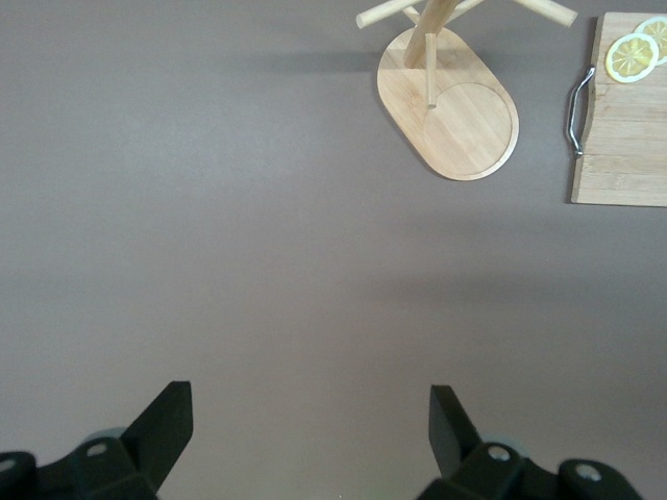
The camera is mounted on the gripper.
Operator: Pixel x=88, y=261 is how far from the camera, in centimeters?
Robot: 60.0 centimeters
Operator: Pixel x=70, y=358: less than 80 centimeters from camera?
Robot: yes
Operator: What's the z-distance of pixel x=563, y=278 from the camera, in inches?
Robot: 23.0 inches
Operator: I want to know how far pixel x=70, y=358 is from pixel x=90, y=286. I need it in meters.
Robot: 0.126 meters
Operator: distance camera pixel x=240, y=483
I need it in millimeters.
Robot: 662 millimeters
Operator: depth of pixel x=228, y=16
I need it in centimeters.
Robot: 53.3 centimeters
